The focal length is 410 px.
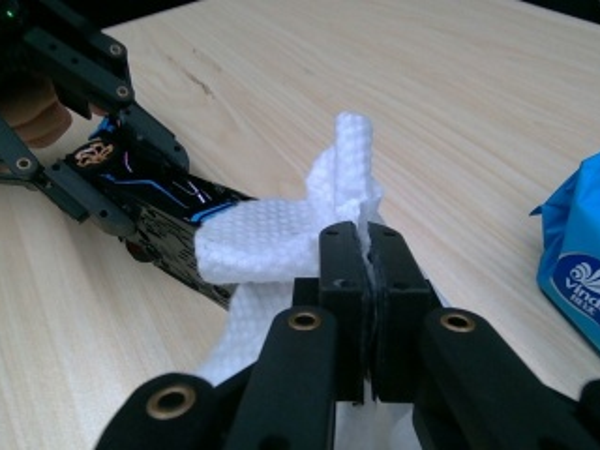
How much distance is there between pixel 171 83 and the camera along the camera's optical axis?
35.3cm

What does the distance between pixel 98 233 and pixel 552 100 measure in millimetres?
321

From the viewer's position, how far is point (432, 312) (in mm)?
71

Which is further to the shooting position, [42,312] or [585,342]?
[42,312]

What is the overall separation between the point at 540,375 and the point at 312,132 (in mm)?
200

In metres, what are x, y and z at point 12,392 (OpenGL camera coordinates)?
(-0.123, -0.072, -0.178)

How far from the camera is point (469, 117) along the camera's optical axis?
285 millimetres

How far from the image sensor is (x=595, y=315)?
15.2 cm

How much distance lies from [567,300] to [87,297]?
22.3 cm

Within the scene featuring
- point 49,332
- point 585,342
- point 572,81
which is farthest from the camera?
point 572,81

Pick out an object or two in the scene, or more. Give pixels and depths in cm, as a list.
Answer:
- car [158, 201]: 16.1 cm
- wipe [285, 246]: 10.7 cm

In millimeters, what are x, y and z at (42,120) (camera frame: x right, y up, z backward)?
(-141, 57, -228)

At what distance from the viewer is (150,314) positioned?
19.9 cm

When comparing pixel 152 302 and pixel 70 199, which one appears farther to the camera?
pixel 152 302

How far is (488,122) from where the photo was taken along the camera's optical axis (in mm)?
279

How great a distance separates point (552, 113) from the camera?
0.281 meters

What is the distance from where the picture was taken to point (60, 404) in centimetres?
17.3
